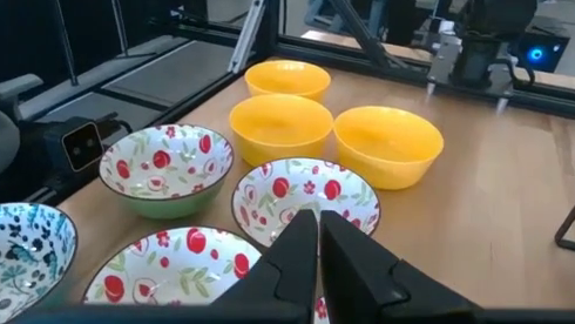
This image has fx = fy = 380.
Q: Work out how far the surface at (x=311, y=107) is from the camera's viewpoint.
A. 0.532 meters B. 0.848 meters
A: A
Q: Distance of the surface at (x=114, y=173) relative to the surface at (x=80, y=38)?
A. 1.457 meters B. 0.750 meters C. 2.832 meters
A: C
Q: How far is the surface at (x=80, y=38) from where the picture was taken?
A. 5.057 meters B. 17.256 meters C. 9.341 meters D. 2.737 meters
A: D
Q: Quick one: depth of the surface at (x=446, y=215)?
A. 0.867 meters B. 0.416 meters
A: B
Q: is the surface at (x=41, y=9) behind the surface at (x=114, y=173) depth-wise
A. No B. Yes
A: B
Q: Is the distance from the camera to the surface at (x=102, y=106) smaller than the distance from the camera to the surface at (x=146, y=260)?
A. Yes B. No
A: B
